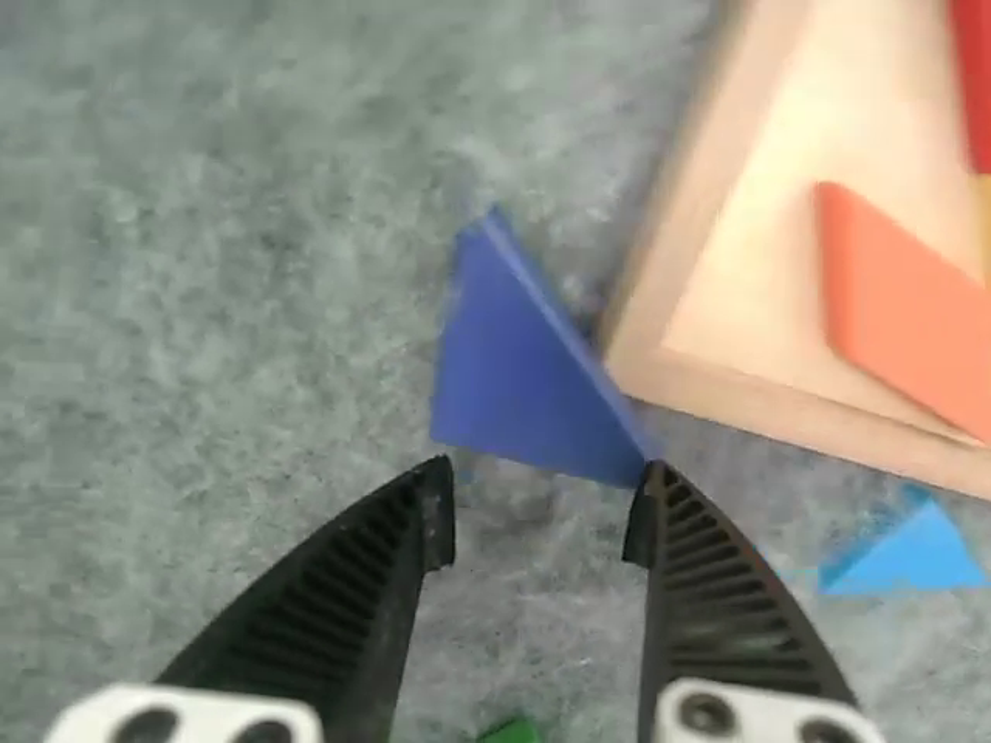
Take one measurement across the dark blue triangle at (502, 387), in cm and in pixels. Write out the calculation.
Real size: about 3.7 cm
Opposite edges: (430, 435), (581, 336)
Size in the image = sqrt((581 - 430)^2 + (435 - 336)^2) = 181 px
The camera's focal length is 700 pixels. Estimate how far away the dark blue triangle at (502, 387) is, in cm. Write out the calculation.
Depth = focal length * real size / size in the image = 700 * 3.7 / 181 = 14.3 cm
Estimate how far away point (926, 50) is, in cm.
12.8
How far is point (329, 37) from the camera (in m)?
0.112
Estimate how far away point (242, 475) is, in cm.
13.9
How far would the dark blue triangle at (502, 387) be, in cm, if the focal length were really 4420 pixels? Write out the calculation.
Depth = focal length * real size / size in the image = 4420 * 3.7 / 181 = 90.4 cm
